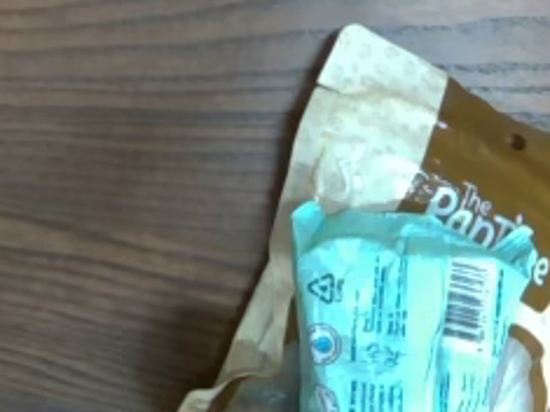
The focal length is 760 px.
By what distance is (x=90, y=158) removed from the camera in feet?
0.97

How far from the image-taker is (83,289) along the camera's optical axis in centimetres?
30.2

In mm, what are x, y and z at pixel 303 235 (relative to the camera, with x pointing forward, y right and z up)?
(253, 9, -9)

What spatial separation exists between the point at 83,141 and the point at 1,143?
32 millimetres

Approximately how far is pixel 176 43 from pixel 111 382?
136 millimetres

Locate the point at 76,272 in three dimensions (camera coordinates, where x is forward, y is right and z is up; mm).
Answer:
(302, -78, -26)

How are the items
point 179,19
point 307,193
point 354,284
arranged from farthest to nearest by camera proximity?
point 179,19
point 307,193
point 354,284

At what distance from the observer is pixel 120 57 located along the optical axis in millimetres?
293

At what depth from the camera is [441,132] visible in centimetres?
26.6

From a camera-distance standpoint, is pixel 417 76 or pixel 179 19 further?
pixel 179 19

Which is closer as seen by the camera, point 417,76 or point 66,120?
point 417,76

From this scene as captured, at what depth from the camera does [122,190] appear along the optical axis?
0.30m

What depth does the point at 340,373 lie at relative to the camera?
24.5 centimetres

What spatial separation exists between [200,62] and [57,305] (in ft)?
0.36

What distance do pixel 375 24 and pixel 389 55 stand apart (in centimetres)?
2.7

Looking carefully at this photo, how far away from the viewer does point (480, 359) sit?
24.6 cm

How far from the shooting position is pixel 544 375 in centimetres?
29.1

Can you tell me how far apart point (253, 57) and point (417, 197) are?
0.09m

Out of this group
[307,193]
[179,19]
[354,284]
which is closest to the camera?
[354,284]

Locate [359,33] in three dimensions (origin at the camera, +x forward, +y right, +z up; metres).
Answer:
(0.277, 0.031, 0.064)

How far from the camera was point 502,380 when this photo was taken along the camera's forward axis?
0.27 m

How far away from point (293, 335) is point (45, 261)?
10.1 centimetres

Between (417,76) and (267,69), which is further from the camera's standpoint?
(267,69)
